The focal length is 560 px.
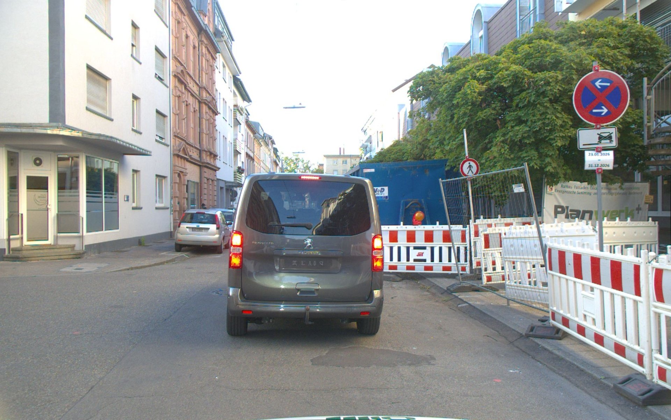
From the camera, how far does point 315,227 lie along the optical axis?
6353mm

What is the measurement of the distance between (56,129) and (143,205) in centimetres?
793

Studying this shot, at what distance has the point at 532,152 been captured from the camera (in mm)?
11126

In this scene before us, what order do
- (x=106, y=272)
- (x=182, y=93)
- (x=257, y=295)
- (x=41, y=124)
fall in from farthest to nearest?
(x=182, y=93), (x=41, y=124), (x=106, y=272), (x=257, y=295)

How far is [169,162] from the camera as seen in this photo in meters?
27.6

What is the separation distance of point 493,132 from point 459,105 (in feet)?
3.42

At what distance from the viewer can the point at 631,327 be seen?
494 centimetres

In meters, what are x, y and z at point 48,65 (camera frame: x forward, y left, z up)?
(15.48, 8.01, 3.67)

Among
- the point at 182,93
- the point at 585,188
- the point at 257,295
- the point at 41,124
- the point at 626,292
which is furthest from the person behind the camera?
the point at 182,93

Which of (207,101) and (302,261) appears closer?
(302,261)

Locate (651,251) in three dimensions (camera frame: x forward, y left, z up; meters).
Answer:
(4.51, -2.48, -0.35)

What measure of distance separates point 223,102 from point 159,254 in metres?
29.1

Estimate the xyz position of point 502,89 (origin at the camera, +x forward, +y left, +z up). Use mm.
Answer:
(13907, -3978, 2749)

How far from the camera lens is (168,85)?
27563 mm

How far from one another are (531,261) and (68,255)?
531 inches

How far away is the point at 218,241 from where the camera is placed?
64.1 feet

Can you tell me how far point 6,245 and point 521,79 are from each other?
45.7 ft

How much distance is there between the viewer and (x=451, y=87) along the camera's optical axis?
12890 millimetres

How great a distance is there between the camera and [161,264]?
1594 cm

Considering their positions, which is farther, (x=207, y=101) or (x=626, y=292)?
(x=207, y=101)

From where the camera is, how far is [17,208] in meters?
16.2

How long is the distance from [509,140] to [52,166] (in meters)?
13.3

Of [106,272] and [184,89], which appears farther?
[184,89]
